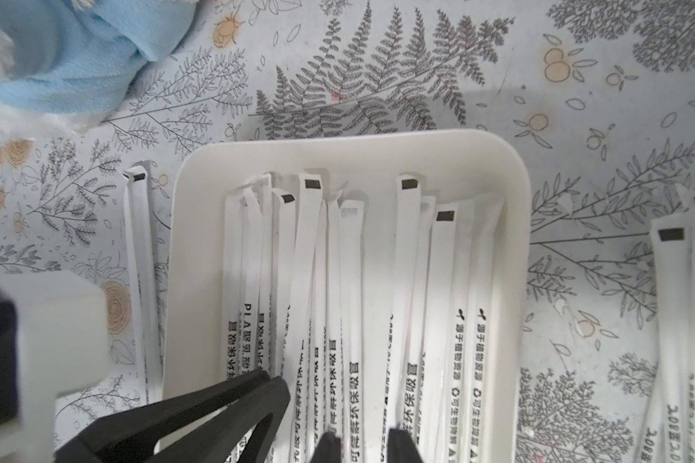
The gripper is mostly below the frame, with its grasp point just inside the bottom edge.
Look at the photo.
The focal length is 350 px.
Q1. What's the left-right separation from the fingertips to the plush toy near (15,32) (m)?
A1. Left: 0.165 m

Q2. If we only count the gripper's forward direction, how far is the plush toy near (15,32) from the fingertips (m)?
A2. Around 0.126 m

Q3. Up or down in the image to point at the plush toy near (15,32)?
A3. Up

